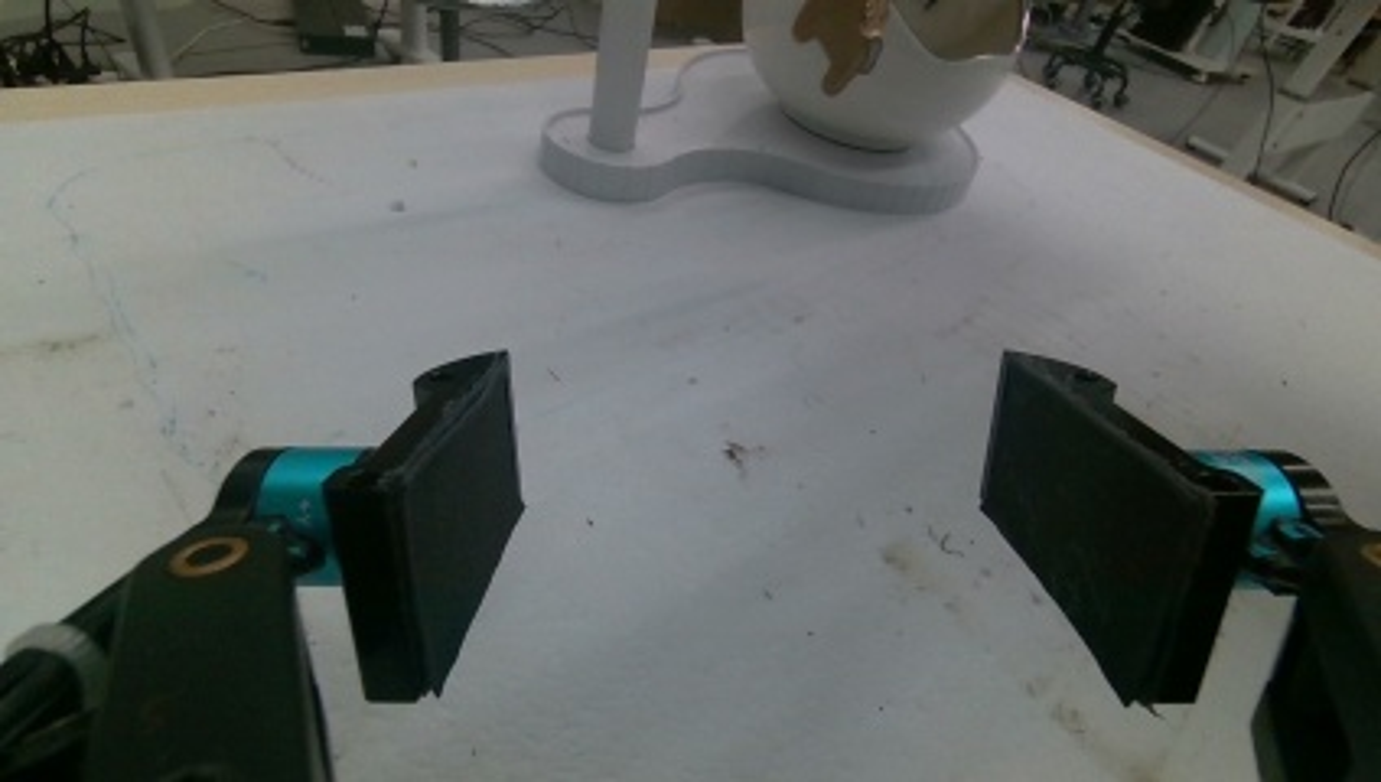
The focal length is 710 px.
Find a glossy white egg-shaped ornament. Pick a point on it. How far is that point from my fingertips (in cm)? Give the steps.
Where the fingertips would meet: at (751, 438), depth ≈ 11.4 cm
Glossy white egg-shaped ornament: at (881, 63), depth ≈ 30.6 cm
Ahead = object depth - fingertip depth = 30.6 - 11.4 = 19.2 cm
Right of the fingertips ≈ 7.3 cm
Down from the fingertips ≈ -15.0 cm
Straight-line distance = √(ahead² + right² + down²) = √(19.2² + 7.3² + (-15.0)²) = 25.4 cm
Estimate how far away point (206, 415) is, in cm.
17.5
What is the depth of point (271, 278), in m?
0.216
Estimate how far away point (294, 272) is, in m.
0.221
